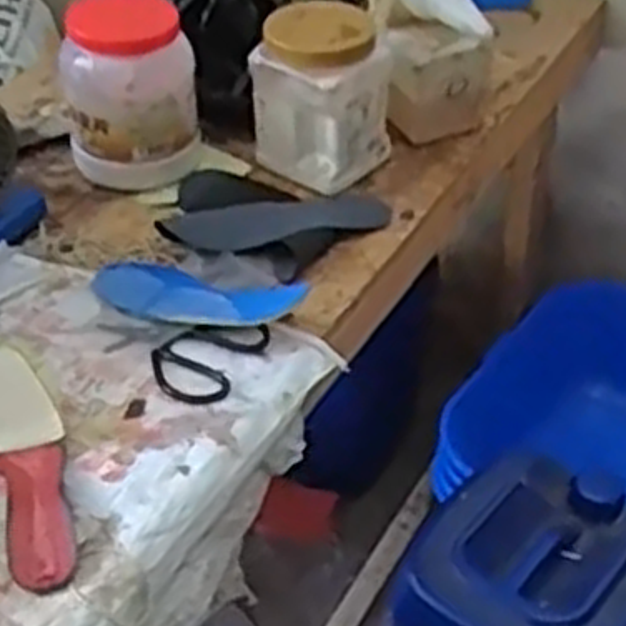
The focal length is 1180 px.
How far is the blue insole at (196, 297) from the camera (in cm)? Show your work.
Edges: (92, 281), (296, 308)
True size ~ 20.7 cm
Size in the image = sqrt((296 - 92)**2 + (308 - 281)**2) = 206 px
Distance = focal length * true size / size in the image = 1180 * 20.7 / 206 = 118.6 cm
